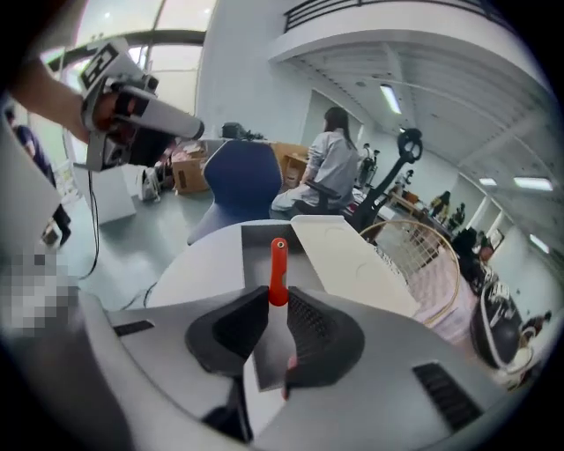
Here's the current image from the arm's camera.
Prompt: Which lies at a shorter distance from the camera: point (x=336, y=256) or the open box at (x=257, y=232)?
Response: Point (x=336, y=256)

Prompt: Which one is more distant from the lens: point (x=213, y=123) or point (x=170, y=219)?
Response: Point (x=213, y=123)

Prompt: which is deeper point (x=346, y=205) or point (x=307, y=111)
Response: Point (x=307, y=111)

Prompt: Give me the direct distance from point (x=213, y=123) to the open box at (x=257, y=232).
Response: Approx. 8.6 feet

Prompt: In this picture, how far from the camera is point (x=360, y=110)?
Response: Approx. 10.5 feet

Prompt: Estimate the distance from the camera to point (x=307, y=115).
Response: Approx. 8.7 feet

Prompt: I want to know how far point (x=307, y=115) is from point (x=336, y=256).
Response: Approx. 11.9 feet

